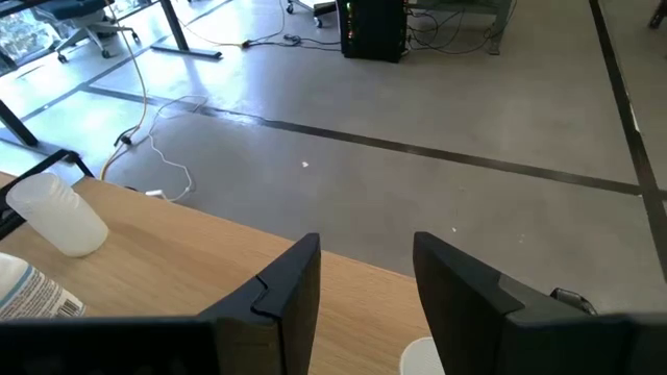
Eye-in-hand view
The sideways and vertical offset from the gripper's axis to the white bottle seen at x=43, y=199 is 21 centimeters to the left and 3 centimeters down.
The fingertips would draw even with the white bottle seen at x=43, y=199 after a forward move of 11 centimeters.
